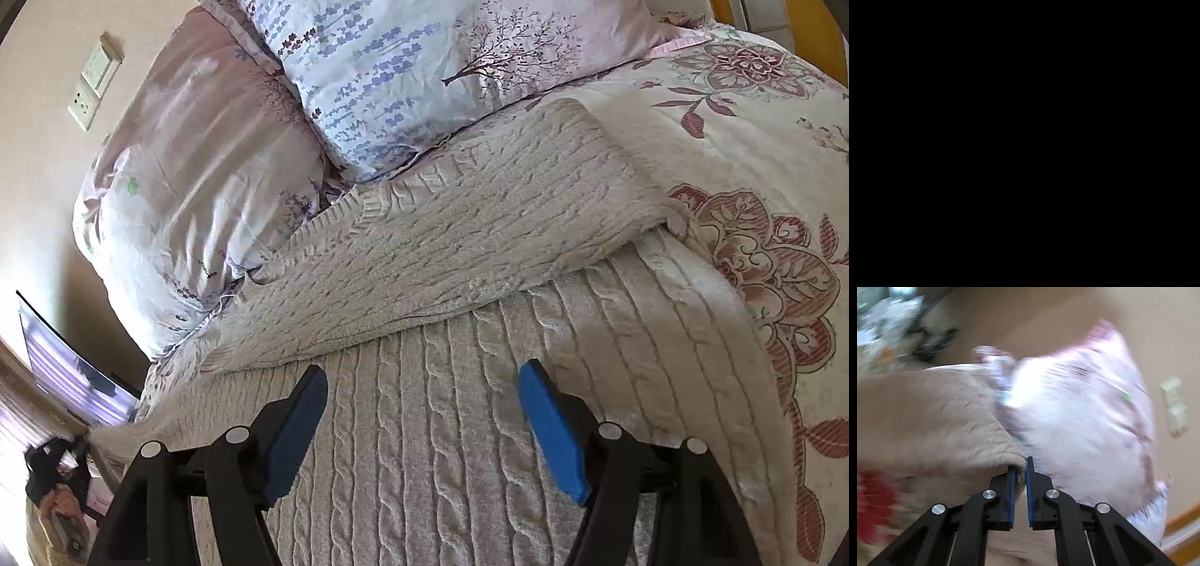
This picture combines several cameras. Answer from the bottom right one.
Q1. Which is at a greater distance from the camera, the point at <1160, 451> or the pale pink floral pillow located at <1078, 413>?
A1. the point at <1160, 451>

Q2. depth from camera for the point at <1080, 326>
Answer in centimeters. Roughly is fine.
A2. 37 centimeters

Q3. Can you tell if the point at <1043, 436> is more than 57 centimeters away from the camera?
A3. nope

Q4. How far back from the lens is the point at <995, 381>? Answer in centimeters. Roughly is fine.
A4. 35 centimeters

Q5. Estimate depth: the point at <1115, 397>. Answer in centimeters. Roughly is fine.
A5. 31 centimeters

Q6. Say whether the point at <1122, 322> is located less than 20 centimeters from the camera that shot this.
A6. nope

